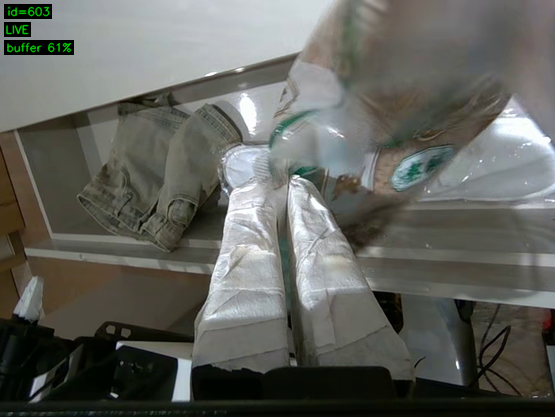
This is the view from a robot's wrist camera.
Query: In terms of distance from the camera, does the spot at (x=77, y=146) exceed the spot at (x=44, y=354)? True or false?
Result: True.
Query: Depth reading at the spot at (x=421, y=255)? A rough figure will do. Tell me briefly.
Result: I'd say 52 centimeters.
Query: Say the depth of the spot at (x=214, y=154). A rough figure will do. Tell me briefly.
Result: Somewhere near 68 centimeters.
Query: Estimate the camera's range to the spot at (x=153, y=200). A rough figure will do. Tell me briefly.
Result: Maybe 78 centimeters.
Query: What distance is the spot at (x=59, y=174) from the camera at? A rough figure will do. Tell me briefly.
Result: It's about 88 centimeters away.
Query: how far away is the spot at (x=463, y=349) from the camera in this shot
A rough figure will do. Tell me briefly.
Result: I'd estimate 88 centimeters.
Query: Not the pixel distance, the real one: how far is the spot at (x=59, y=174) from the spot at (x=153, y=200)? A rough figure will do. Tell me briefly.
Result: roughly 30 centimeters
